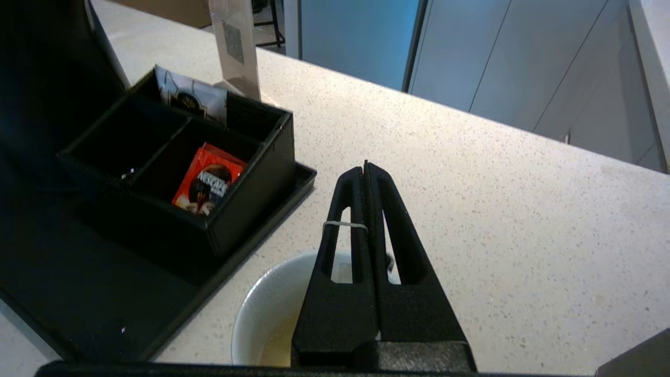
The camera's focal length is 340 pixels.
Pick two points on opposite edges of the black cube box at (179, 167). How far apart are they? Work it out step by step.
Actual span ≈ 14.7 cm
Edge pixels: (127, 221), (247, 99)
Apparent span = √((247 - 127)² + (221 - 99)²) = 171 px
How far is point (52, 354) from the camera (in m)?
0.232
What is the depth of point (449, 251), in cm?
30.6
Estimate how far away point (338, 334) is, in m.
0.068
